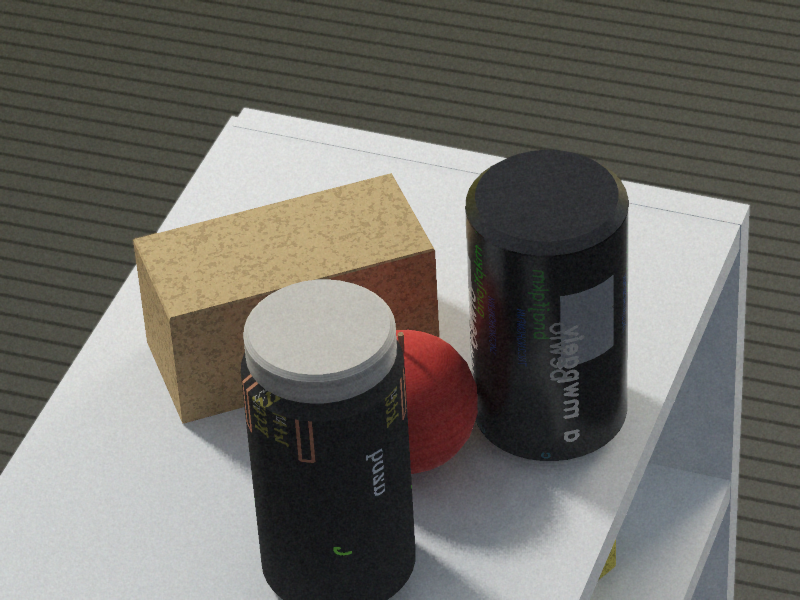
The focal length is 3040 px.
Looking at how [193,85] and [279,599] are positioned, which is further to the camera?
[193,85]

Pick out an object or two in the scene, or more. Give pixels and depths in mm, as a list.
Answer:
- box (265, 257): 1298 mm

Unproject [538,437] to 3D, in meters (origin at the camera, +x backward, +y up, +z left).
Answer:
(-1.271, -0.057, -0.058)

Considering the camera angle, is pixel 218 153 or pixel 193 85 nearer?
pixel 218 153

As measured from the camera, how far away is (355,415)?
1.148 metres

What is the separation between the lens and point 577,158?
4.077ft

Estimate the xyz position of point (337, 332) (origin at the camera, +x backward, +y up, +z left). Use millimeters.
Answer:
(-1153, -12, 24)

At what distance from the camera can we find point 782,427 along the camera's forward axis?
113.70 inches

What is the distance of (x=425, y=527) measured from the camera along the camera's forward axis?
1260 mm

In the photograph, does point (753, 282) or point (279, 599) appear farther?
point (753, 282)

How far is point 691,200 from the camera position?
1409 mm

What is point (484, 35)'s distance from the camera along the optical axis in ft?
11.071

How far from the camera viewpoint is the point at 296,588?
1213 millimetres

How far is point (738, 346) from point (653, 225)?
8.9 cm

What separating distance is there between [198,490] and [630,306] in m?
0.216

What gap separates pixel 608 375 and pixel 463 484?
0.254 ft

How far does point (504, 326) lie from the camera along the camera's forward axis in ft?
4.058

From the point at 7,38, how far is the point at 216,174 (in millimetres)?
2016
